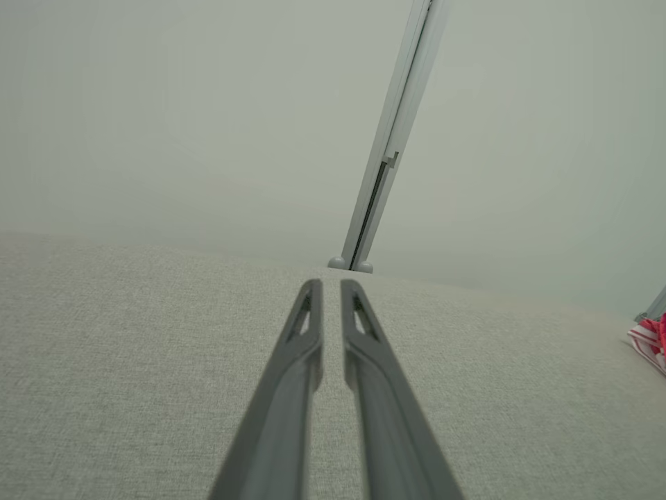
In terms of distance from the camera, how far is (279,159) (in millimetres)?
706

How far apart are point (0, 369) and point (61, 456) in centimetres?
8.7

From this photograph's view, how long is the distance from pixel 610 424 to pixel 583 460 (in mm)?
73

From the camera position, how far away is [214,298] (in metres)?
0.33

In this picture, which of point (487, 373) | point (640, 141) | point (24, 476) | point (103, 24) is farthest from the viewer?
point (640, 141)

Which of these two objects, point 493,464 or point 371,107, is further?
point 371,107

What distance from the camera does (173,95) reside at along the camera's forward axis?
62.9cm

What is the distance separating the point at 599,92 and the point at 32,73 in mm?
1103

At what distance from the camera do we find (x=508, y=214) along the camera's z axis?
83.2 centimetres

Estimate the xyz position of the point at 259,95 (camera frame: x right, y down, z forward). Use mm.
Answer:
(-135, -287, 649)

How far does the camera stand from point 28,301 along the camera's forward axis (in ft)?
0.91

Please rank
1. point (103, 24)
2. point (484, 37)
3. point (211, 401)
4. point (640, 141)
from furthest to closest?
point (640, 141)
point (484, 37)
point (103, 24)
point (211, 401)

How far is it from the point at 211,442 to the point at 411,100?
2.231 feet

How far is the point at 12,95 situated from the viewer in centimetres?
58.9

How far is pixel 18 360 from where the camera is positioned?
8.69 inches

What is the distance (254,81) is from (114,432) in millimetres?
609

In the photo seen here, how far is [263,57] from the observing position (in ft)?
2.05

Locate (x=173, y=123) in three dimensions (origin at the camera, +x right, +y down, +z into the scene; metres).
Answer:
(-0.296, -0.236, 0.649)

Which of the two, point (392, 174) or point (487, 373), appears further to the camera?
point (392, 174)

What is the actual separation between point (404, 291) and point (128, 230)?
0.60 m

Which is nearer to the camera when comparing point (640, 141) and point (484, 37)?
point (484, 37)

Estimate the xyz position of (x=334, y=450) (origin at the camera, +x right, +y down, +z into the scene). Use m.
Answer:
(0.001, 0.127, 0.209)

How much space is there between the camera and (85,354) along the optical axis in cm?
23.7
